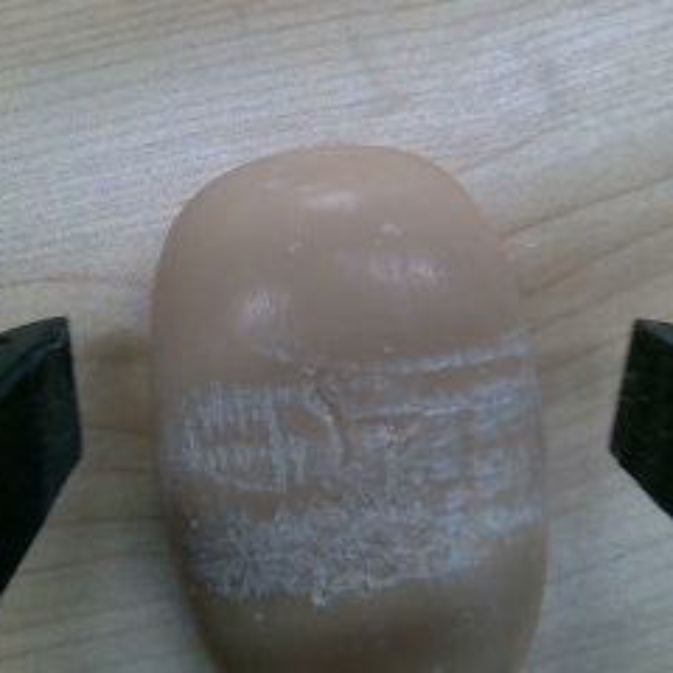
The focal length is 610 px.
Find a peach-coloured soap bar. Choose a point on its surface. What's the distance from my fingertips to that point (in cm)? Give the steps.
Where the fingertips would meet: pixel (337, 347), depth: about 11.2 cm
Peach-coloured soap bar: pixel (346, 388), depth: about 7.9 cm
Forward = object depth - fingertip depth = 7.9 - 11.2 = -3.3 cm
Right of the fingertips: about -0.2 cm
Down from the fingertips: about 0.5 cm
Total distance = sqrt(forward^2 + right^2 + down^2) = sqrt((-3.3)^2 + (-0.2)^2 + 0.5^2) = 3.3 cm
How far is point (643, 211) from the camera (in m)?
0.105
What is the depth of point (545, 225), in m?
0.105
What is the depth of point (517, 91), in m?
0.103
